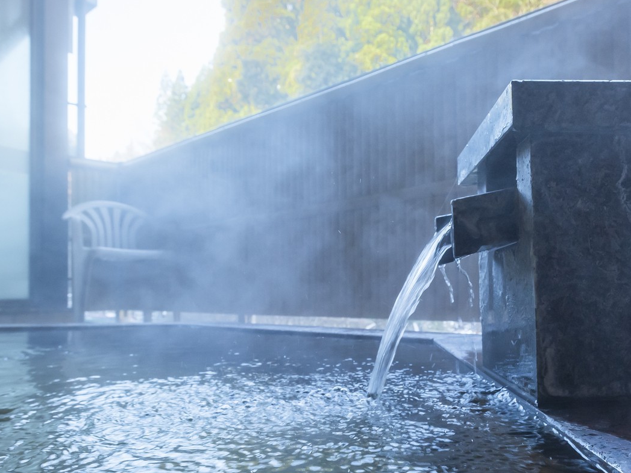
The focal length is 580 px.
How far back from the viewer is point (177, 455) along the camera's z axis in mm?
1069

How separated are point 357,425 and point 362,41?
14925 mm

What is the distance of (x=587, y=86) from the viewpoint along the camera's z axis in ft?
4.20

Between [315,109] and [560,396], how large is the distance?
4922 mm

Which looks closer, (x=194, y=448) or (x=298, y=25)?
(x=194, y=448)

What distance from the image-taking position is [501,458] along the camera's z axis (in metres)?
0.94

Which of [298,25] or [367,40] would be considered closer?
[367,40]

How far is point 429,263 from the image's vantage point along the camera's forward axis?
179cm

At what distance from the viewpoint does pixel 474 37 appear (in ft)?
14.1

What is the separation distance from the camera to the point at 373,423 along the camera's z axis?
1.25 meters

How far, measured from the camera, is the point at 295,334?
380cm

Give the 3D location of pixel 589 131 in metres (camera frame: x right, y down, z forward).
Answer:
(0.65, -0.25, 1.31)

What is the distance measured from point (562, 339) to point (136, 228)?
6960mm

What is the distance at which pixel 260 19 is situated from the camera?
18.8m

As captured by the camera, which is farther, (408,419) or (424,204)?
(424,204)

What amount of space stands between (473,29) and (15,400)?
13585 millimetres

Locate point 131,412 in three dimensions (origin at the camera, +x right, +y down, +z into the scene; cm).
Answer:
(-44, 43, 150)

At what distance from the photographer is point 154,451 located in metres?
1.11

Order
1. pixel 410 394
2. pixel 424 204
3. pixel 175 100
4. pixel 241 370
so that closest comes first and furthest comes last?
1. pixel 410 394
2. pixel 241 370
3. pixel 424 204
4. pixel 175 100

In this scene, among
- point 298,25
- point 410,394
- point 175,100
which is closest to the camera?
point 410,394

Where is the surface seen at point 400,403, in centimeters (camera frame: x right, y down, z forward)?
(22, 43, 147)

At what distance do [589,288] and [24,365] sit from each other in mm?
2246

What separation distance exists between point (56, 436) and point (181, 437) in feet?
0.84
